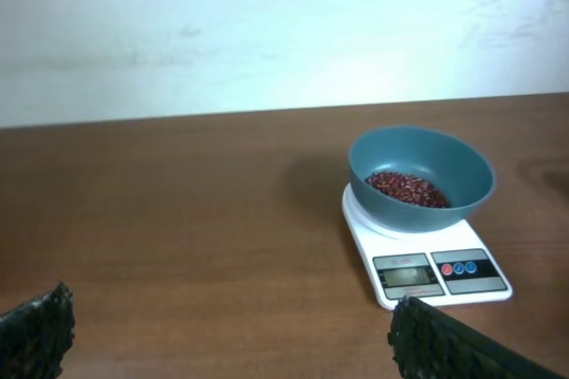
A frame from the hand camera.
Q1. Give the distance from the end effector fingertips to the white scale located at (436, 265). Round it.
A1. 40 cm.

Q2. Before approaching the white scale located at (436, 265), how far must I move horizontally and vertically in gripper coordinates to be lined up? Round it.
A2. 24 cm right; 19 cm down.

